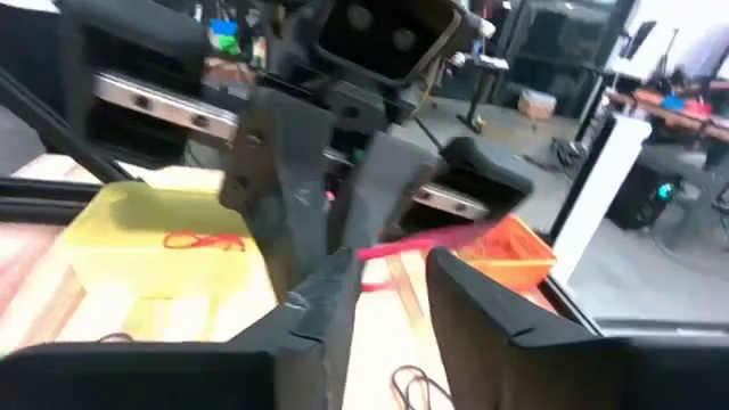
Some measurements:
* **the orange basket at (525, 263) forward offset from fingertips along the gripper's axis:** 0.303 m
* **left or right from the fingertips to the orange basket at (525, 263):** Right
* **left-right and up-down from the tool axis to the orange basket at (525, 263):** Right 0.189 m, then down 0.175 m
